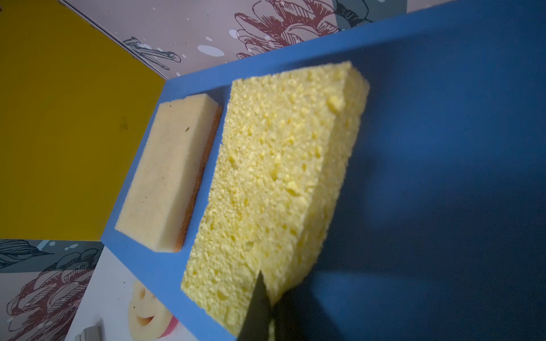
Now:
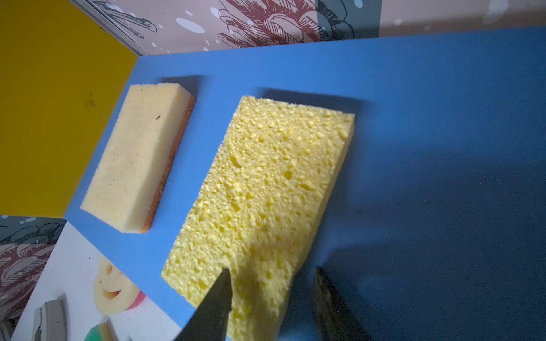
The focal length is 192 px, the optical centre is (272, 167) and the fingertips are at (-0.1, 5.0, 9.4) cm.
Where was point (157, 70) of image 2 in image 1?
[184, 89]
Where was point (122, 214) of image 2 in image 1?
[155, 232]
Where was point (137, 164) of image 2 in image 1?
[168, 179]
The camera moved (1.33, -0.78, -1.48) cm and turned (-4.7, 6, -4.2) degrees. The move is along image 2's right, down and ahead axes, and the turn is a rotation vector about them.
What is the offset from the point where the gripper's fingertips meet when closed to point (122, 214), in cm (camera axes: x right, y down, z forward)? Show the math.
Match in image 1: (155, 232)
Lens distortion: small
Without the rotation = (155, 232) rotated by (4.7, -6, 4.2) degrees = (124, 209)
Parallax in y = 209 - 214 = -5 px, too small to triangulate
Depth ≈ 14.4 cm
Right of the camera ≈ -11.3 cm
Down from the camera ≈ 3.3 cm
Offset = (right, down, depth) - fingertips = (-11.3, 3.3, 14.4) - (-0.1, 5.0, 9.4) = (-11.2, -1.7, 5.0) cm
Would the fingertips close on that exact spot? no
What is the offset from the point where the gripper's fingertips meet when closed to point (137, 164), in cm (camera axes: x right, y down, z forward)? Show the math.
Match in image 1: (168, 179)
Lens distortion: small
Without the rotation = (168, 179) rotated by (4.7, -6, 4.2) degrees = (140, 155)
Parallax in y = 155 - 164 = -9 px, too small to triangulate
Depth ≈ 15.2 cm
Right of the camera = (x - centre x) × depth / focal length = (137 - 272) × 15.2 / 192 = -10.7 cm
Down from the camera = (y - centre y) × depth / focal length = (164 - 167) × 15.2 / 192 = -0.2 cm
Offset = (right, down, depth) - fingertips = (-10.7, -0.2, 15.2) - (-0.1, 5.0, 9.4) = (-10.6, -5.2, 5.8) cm
Would the fingertips close on that exact spot? no
